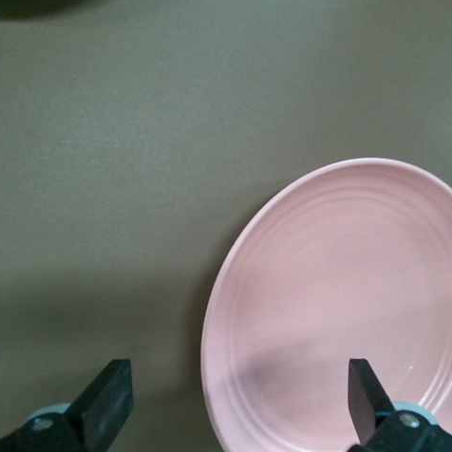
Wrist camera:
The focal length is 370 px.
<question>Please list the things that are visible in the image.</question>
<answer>Pink plate, two black gripper fingers, grey-green surface</answer>
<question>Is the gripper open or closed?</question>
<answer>The gripper is open.</answer>
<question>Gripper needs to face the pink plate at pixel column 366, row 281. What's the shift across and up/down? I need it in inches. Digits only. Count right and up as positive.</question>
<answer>(2.9, 0.9)</answer>
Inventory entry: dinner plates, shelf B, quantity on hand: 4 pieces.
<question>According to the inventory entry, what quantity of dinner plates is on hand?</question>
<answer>4 pieces</answer>
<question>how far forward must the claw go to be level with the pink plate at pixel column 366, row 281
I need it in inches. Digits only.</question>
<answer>2.6</answer>
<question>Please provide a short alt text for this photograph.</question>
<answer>A robotic gripper is positioned above a round pink plate on a grey-green surface.</answer>
